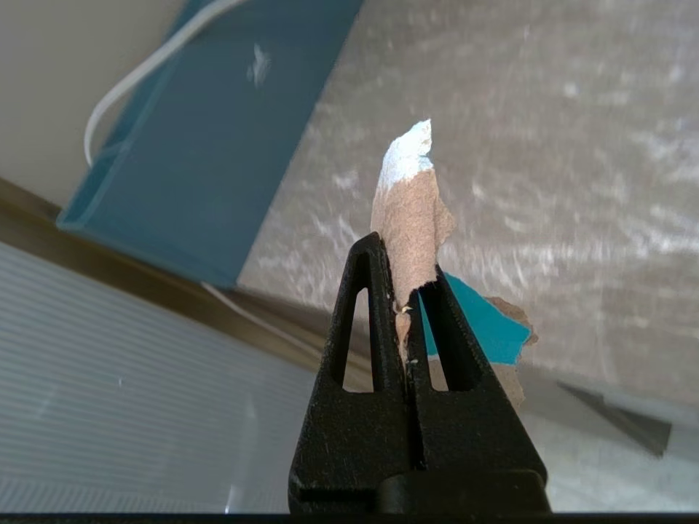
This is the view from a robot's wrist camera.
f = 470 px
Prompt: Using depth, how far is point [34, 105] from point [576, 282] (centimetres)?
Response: 60.5cm

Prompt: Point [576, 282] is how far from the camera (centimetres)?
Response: 30.2cm

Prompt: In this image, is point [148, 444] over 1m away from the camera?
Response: no

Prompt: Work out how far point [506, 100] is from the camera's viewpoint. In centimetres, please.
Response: 41.4cm

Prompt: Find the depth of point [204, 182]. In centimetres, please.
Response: 53.5cm

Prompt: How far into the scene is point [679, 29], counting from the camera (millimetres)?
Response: 334mm

